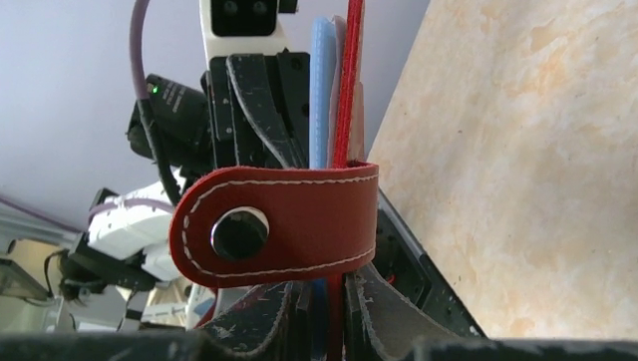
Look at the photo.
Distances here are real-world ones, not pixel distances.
Measure the straight-line distance from the spot at column 337, row 309 to the spot at column 629, row 148. No need to be exact.
26 centimetres
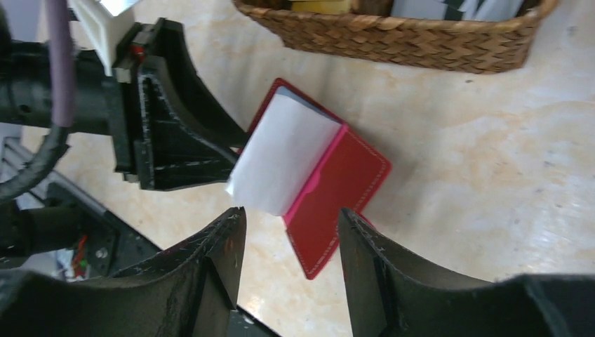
Measure the straight-line distance from the spot at column 122, row 227 to the spot at column 412, row 220. No need to be exact.
37 centimetres
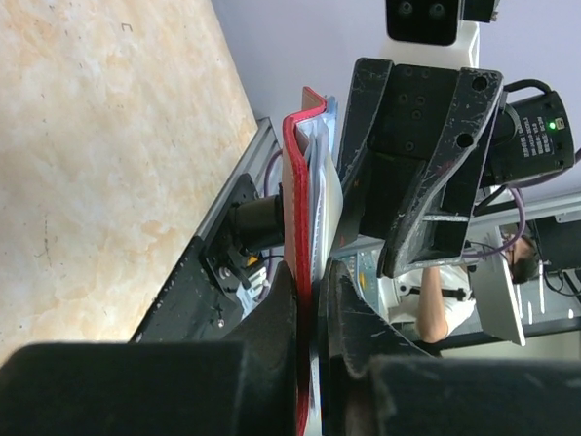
Measure the straight-line distance from the spot at column 365, row 96 to the spot at column 62, row 292. No need to be exact.
22 centimetres
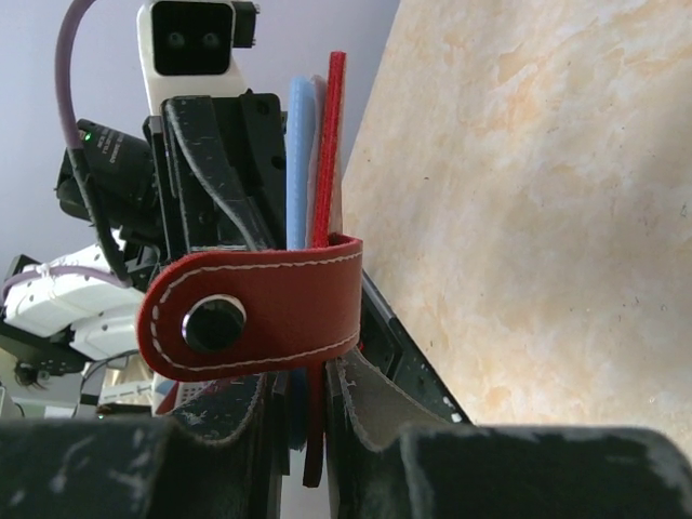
Measure the straight-line distance from the spot at column 350, row 201 to the spot at column 317, row 354. No need to be exact.
58 centimetres
